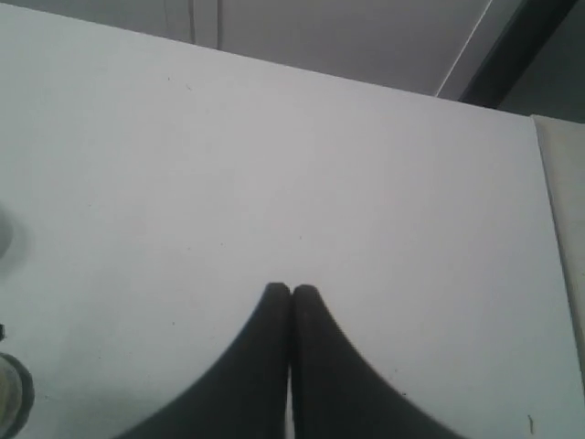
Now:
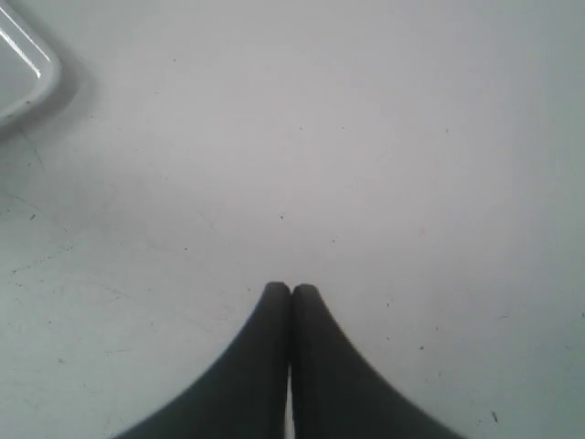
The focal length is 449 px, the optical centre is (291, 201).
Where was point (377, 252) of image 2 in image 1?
hidden
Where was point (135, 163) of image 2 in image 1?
[58, 297]
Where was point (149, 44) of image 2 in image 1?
[68, 195]
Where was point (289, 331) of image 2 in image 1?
on the gripper
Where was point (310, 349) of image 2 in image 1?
on the gripper
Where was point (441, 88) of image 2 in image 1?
[295, 206]
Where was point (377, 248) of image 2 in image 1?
hidden
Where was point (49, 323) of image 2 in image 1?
out of view
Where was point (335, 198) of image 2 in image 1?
[213, 306]
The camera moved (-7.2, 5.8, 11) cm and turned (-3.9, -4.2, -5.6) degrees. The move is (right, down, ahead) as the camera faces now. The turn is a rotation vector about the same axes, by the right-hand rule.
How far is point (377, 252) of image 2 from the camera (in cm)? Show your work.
Match in image 1: hidden, so can't triangulate
Depth by eye ≈ 26.5 cm
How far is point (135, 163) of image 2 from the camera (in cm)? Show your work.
Match in image 1: (58, 297)
Lens distortion: small
Corrected for the turn = (58, 297) rotated by (3.9, 4.2, 5.6) degrees = (94, 242)
Parallax in y = 242 - 163 = 79 px
Pixels from centre = 242 - 201 = 41 px
Depth = (focal length · move down - pixels from centre · move ahead) / parallax = (449 · 5.8 - 41 · 11) / 79 = (2604.2 - 451) / 79 = 2153.2 / 79 = 27.3 cm
